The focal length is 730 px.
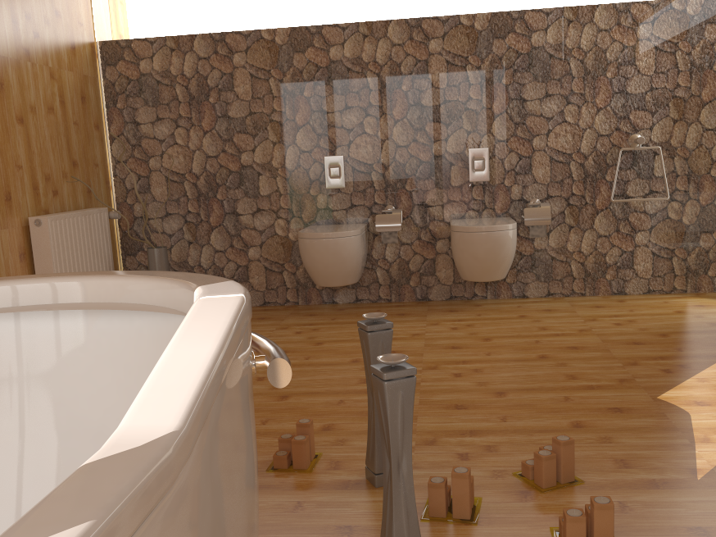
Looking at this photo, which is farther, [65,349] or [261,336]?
[65,349]

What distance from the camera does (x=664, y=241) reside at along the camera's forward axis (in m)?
4.34

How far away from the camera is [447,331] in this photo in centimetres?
375

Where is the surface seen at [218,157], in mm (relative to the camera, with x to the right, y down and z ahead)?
(-874, -697, 4568)

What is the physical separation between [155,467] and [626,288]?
4.09 m

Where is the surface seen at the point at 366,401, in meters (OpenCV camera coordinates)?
(0.03, 0.50, 2.73)

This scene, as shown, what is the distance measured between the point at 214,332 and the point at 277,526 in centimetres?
95

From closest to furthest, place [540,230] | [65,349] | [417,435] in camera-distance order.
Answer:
[65,349] < [417,435] < [540,230]

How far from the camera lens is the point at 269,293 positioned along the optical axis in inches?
184

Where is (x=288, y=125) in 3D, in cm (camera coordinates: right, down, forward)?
(-43, -88, 449)

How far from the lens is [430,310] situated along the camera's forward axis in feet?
14.1

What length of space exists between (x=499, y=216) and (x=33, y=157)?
8.66 feet

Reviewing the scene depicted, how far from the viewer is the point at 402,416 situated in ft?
5.01

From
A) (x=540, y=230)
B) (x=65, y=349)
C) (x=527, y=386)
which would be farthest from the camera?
(x=540, y=230)

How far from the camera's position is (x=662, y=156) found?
13.7ft

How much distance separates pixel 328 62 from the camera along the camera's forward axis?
14.5 ft

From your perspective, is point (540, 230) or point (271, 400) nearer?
point (271, 400)

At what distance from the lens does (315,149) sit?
4492 mm

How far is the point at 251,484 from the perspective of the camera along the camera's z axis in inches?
44.9

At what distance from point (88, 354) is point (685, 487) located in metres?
1.53

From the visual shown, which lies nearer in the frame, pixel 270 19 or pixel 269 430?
pixel 269 430

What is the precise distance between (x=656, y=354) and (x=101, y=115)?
352 centimetres

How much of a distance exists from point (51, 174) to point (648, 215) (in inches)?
135
